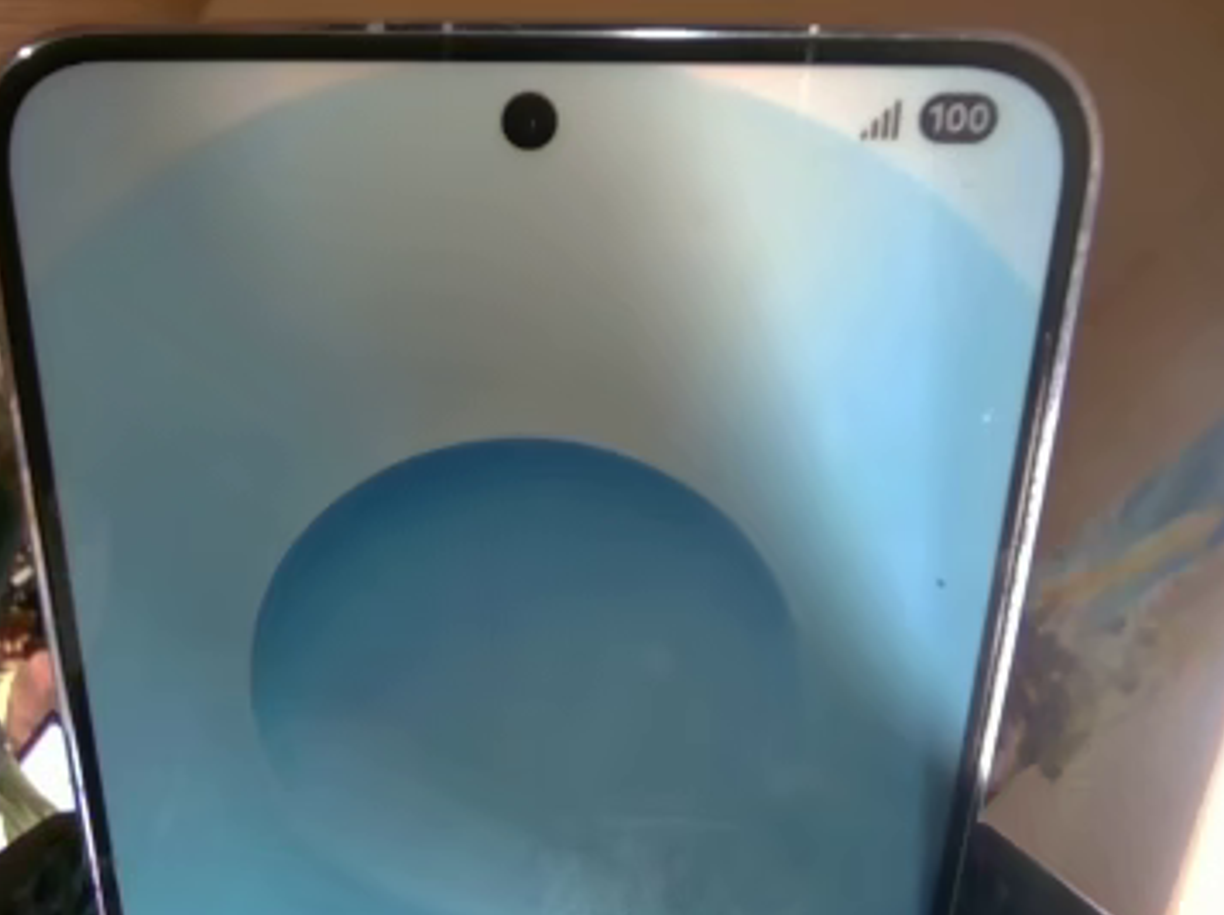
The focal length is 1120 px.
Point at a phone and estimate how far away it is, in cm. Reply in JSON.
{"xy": [533, 327], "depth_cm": 7.3}
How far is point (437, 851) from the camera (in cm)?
8.6
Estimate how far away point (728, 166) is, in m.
0.069
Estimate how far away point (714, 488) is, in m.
0.076
